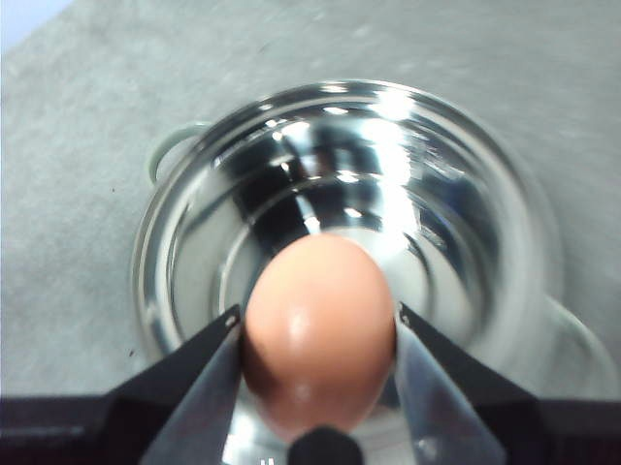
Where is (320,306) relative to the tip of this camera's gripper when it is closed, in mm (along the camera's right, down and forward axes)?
(1, -7, -28)

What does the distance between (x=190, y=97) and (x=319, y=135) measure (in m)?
0.27

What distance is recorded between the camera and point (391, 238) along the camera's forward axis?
0.36 metres

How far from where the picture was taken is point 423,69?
1.570ft

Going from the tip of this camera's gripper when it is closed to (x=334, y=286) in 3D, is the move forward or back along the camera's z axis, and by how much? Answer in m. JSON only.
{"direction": "back", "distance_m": 0.024}

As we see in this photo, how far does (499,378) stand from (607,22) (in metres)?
0.53

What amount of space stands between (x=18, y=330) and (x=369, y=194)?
0.34m

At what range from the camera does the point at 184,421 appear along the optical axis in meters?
0.08

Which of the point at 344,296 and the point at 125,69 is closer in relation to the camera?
the point at 344,296

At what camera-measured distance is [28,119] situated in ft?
1.77

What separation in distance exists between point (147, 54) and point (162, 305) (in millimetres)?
430

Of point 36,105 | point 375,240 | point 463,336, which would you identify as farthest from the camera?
point 36,105

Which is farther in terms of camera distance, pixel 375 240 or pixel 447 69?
pixel 447 69

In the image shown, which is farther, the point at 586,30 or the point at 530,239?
the point at 586,30

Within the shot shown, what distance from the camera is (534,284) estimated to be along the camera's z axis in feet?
0.71

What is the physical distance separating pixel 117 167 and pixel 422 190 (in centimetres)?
34.1

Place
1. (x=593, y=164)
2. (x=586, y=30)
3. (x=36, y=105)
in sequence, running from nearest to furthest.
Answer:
(x=593, y=164), (x=586, y=30), (x=36, y=105)

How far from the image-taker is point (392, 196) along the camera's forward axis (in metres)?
0.34

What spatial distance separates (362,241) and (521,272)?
15.7cm

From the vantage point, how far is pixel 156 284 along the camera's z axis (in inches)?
10.39

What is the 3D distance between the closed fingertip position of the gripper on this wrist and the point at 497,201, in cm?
15.9

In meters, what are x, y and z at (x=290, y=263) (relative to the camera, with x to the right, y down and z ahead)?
(-0.008, 0.009, 0.118)

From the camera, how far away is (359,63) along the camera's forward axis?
50.0 cm

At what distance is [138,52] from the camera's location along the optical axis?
22.47 inches

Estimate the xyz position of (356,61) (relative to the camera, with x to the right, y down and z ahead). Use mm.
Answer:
(44, -195, 502)

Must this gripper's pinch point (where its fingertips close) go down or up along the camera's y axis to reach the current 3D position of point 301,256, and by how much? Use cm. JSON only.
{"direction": "up", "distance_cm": 1.9}

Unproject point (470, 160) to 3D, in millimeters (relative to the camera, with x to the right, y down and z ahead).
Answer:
(90, -42, 259)
